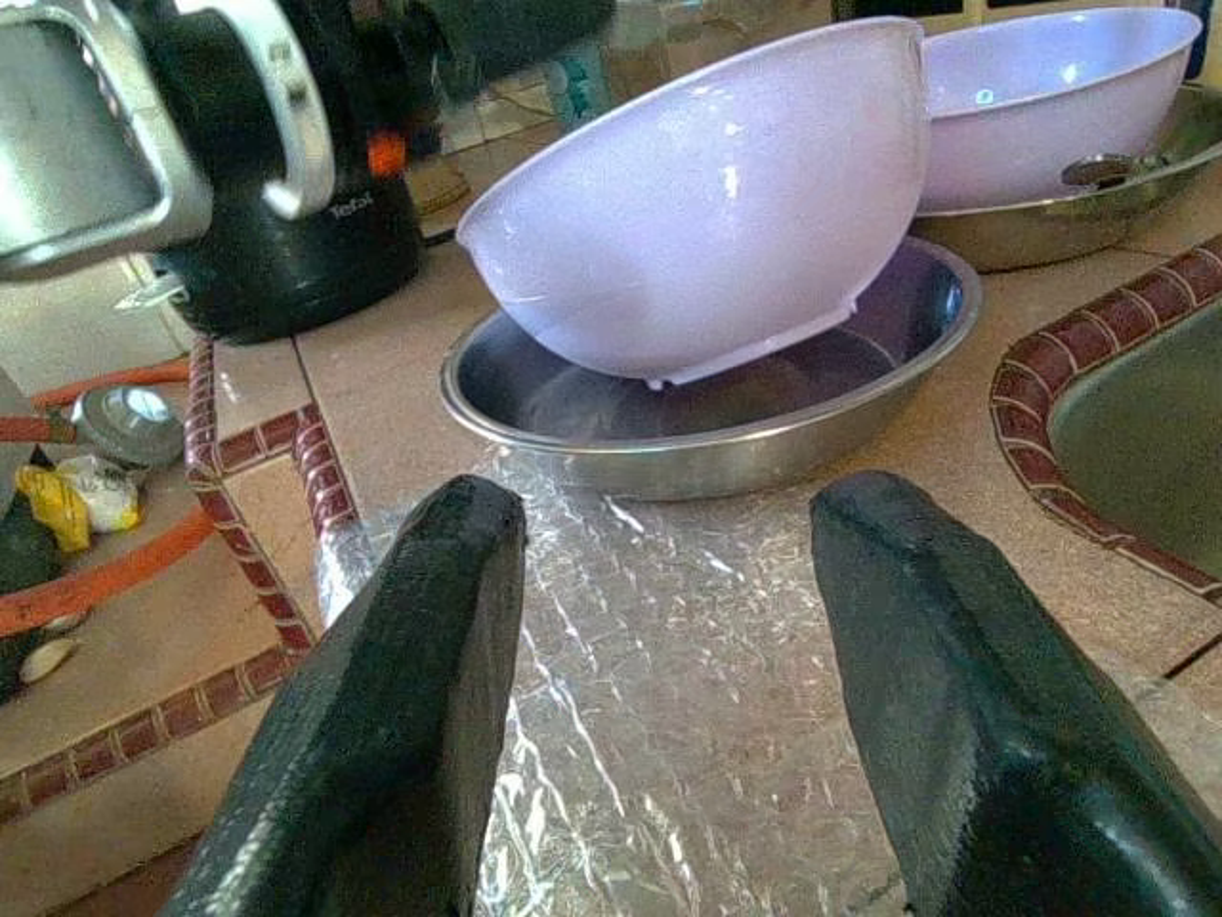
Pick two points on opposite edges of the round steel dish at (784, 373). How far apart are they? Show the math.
Real size ≈ 12.7 cm
Edges: (471, 431), (963, 340)
Apparent size = √((963 − 471)² + (431 − 340)²) = 500 px
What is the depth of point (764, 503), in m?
0.207
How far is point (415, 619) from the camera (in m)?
0.066
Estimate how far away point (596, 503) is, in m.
0.225
